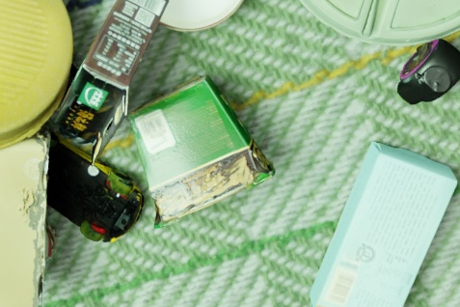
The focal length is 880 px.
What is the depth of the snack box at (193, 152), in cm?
81.9
